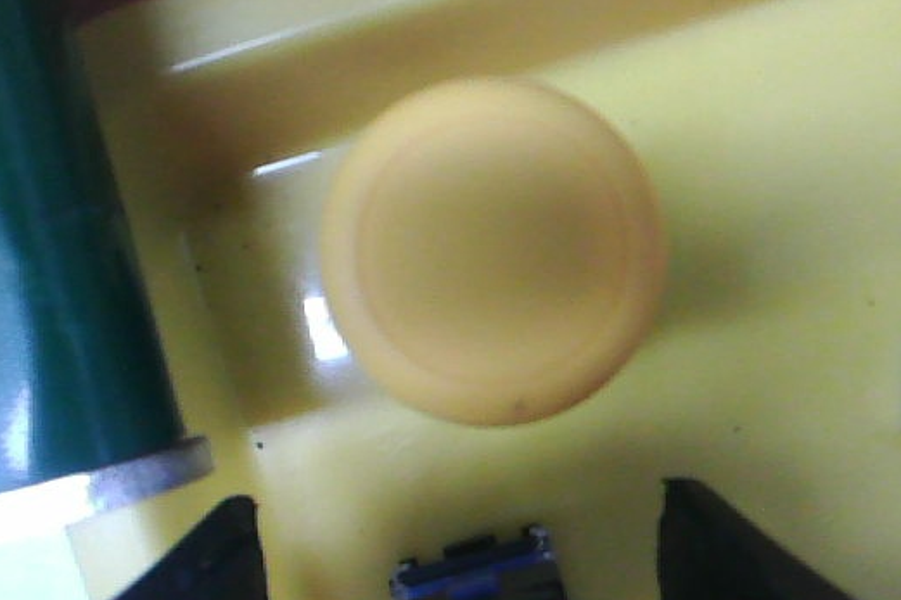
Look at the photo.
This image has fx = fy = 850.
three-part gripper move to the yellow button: 0.00 metres to the right, then 0.05 metres up, then 0.01 metres back.
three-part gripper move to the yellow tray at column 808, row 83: 0.07 metres to the right, then 0.06 metres up, then 0.08 metres forward.
